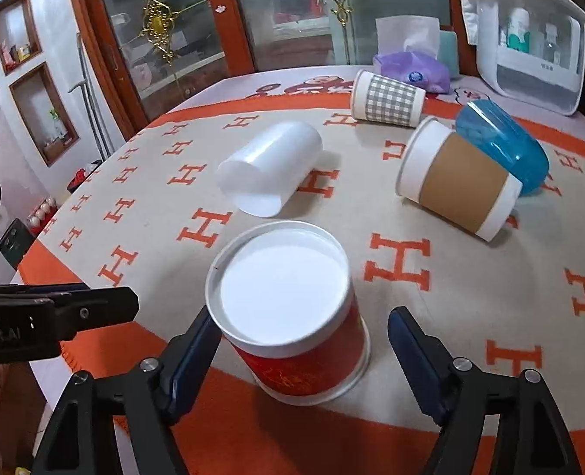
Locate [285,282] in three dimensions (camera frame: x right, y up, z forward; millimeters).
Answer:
(-2, -16, 95)

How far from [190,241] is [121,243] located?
0.350ft

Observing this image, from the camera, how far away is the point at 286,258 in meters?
0.102

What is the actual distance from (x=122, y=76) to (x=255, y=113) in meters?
1.059

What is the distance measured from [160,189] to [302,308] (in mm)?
311

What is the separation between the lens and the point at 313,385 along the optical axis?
10.8cm

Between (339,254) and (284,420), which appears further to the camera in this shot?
(284,420)

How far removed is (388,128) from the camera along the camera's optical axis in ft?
1.030

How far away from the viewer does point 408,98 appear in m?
0.270

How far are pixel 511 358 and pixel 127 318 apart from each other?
0.753ft

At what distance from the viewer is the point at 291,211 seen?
0.777 feet

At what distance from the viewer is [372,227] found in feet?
0.674

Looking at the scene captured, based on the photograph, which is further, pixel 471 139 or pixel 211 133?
pixel 211 133

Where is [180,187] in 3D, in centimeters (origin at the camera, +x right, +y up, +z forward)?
(-14.1, 6.3, 31.2)

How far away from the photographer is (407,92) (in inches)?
10.63

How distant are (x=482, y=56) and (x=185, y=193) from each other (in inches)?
26.77

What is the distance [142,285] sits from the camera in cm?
21.3

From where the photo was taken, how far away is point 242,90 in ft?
1.952

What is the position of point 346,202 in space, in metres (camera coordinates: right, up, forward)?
(0.048, 0.031, 0.231)

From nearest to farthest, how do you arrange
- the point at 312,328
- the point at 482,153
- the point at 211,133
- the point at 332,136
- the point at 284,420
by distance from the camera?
the point at 312,328, the point at 284,420, the point at 482,153, the point at 332,136, the point at 211,133

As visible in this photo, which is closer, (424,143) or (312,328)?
(312,328)

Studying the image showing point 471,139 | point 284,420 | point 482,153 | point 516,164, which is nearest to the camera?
point 284,420

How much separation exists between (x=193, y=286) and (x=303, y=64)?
0.790 m
